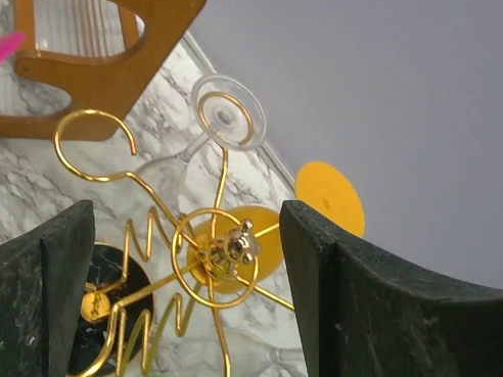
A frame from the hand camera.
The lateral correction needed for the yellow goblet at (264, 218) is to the right.
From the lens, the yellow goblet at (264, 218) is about 353 mm away.
